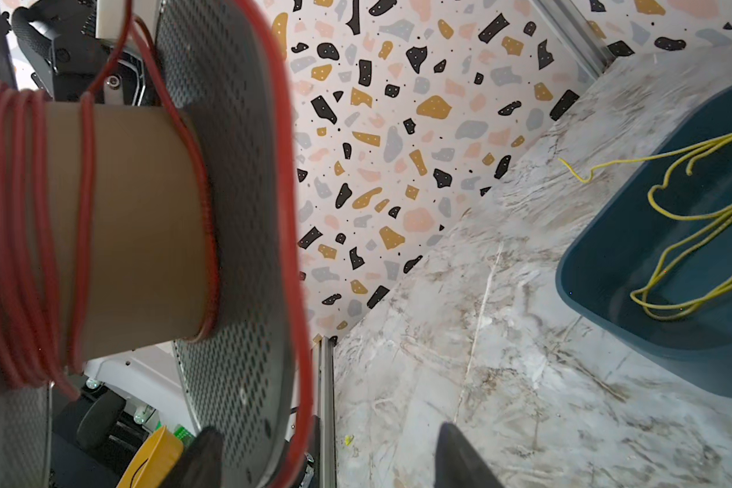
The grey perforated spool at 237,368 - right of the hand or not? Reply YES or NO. NO
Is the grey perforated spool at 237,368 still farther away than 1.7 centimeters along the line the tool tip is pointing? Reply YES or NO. YES
